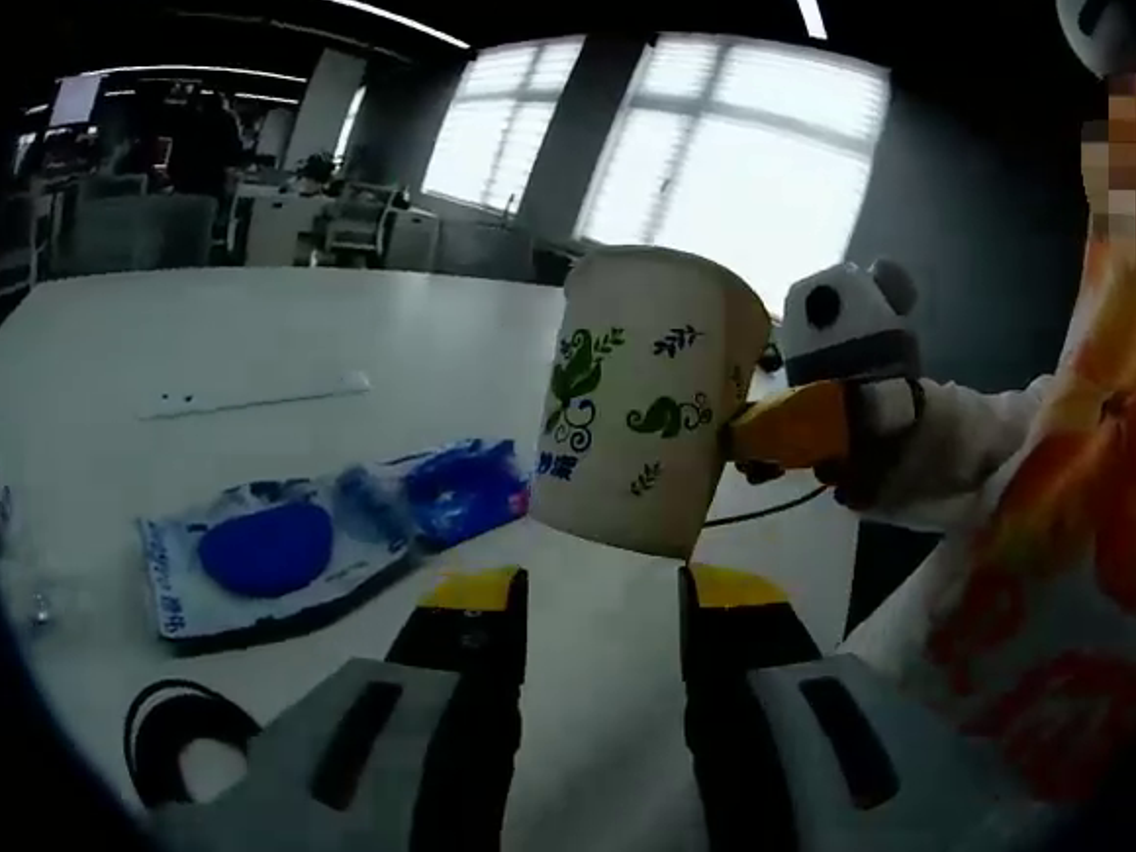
Set the gripper width for the paper cup: how wide is it, in cm? -> 5.3 cm
What's the end-to-end length of the paper cup, in cm? -> 8.3 cm
Give the 3D distance separating the paper cup at [662, 331] and the blue disc at [267, 553]. [cm] -> 27.6 cm
